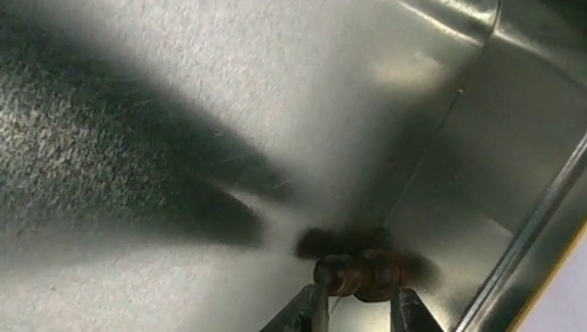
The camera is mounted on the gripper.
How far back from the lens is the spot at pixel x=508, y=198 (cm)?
around 15.4 cm

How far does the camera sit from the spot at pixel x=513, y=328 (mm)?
around 147 mm

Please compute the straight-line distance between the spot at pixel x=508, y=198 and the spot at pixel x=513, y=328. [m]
around 0.035 m

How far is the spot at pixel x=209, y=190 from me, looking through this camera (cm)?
around 13.4 cm

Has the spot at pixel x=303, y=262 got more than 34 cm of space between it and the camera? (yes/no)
no

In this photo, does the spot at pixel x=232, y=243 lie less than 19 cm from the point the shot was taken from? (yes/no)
yes

